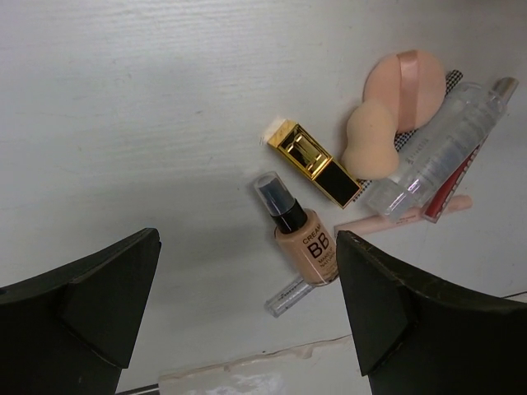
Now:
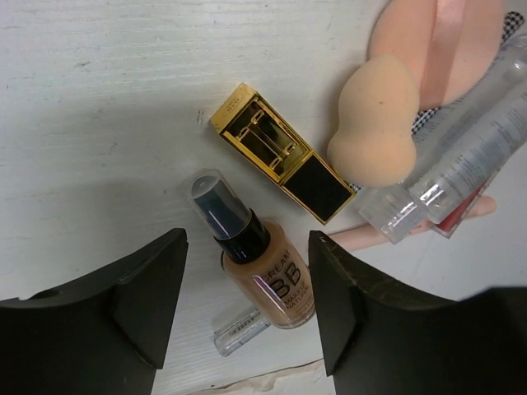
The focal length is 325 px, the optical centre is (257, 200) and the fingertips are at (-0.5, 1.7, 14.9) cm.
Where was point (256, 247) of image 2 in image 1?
[298, 221]
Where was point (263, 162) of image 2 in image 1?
[302, 165]
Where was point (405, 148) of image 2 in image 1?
[390, 153]
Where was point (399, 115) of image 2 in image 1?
[383, 133]
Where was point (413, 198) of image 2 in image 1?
[403, 189]
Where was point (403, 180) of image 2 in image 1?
[392, 175]
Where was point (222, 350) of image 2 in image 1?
[272, 311]
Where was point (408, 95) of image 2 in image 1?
[387, 120]
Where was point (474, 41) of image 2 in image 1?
[428, 88]
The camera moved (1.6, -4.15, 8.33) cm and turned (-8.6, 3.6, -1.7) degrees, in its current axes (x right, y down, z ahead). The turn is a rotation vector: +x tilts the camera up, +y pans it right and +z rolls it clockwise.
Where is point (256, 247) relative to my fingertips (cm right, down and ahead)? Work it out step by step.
In image 1: (298, 221)
Lens distortion: small
With the camera's turn undone = (298, 221) rotated by (8.6, -3.6, 1.7) degrees = (277, 173)
Parallax in y = 173 - 247 = -74 px
Pixels from centre = 173 - 200 = -27 px
Depth = (focal length * move down - pixels from centre * move ahead) / parallax = (325 * (-4.15) - (-27) * 8.33) / (-74) = (-1348.75 - (-224.91)) / (-74) = -1123.84 / (-74) = 15.2 cm
Right of the camera = (x - centre x) * depth / focal length = (256 - 257) * 15.2 / 325 = 0.0 cm
Down from the camera = (y - centre y) * depth / focal length = (247 - 200) * 15.2 / 325 = 2.2 cm
From the fingertips = (right, down, depth) - fingertips = (0.0, 2.2, 15.2) - (-0.5, 1.7, 14.9) = (0.5, 0.5, 0.3) cm
Would closing now pinch that exact spot? yes
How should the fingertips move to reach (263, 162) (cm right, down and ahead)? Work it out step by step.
In image 1: (302, 165)
Lens distortion: small
With the camera's turn undone = (302, 165) rotated by (8.6, -3.6, 1.7) degrees = (284, 116)
Parallax in y = 116 - 162 = -46 px
Pixels from centre = 116 - 200 = -84 px
Depth = (focal length * move down - pixels from centre * move ahead) / parallax = (325 * (-4.15) - (-84) * 8.33) / (-46) = (-1348.75 - (-699.72)) / (-46) = -649.03 / (-46) = 14.1 cm
Right of the camera = (x - centre x) * depth / focal length = (263 - 257) * 14.1 / 325 = 0.3 cm
Down from the camera = (y - centre y) * depth / focal length = (162 - 200) * 14.1 / 325 = -1.6 cm
From the fingertips = (right, down, depth) - fingertips = (0.3, -1.6, 14.1) - (-0.5, 1.7, 14.9) = (0.8, -3.3, -0.8) cm
Would closing now pinch that exact spot? no
